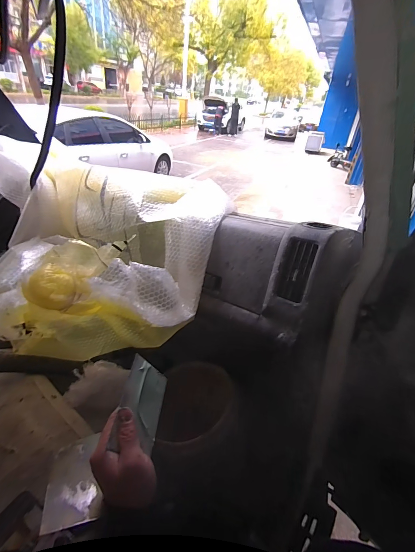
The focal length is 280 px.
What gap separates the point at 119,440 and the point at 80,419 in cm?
22.0

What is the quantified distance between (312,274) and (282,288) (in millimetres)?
62

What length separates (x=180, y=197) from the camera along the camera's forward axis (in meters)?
0.736

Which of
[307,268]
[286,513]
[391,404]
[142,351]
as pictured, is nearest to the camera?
[307,268]

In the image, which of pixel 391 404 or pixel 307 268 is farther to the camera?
pixel 391 404

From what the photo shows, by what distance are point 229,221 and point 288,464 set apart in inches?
27.59

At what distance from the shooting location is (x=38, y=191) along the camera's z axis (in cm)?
82.0

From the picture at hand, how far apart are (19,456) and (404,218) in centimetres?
78.9

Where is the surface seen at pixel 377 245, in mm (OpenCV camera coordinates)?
(312, -57, 519)

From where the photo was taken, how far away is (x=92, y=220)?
772mm

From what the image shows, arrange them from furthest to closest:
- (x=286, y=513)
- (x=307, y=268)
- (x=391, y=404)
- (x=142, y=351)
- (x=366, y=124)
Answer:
(x=142, y=351) > (x=286, y=513) > (x=391, y=404) > (x=307, y=268) > (x=366, y=124)

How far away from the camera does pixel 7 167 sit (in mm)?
839

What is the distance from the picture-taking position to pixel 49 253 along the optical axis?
20.25 inches

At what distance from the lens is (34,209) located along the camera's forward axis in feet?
2.714

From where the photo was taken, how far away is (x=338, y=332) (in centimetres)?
65.0

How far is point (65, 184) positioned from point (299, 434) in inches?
39.61

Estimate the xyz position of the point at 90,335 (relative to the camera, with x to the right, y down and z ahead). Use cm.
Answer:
(-27.5, 14.0, 66.1)

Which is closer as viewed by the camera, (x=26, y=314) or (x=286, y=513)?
(x=26, y=314)

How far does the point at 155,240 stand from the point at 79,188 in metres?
0.313

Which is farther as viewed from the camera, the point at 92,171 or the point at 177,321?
the point at 92,171

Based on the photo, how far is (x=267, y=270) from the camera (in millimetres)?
568

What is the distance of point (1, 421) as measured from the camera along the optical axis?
532mm

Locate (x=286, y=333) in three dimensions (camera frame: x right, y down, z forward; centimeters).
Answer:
(15.1, 11.1, 54.1)
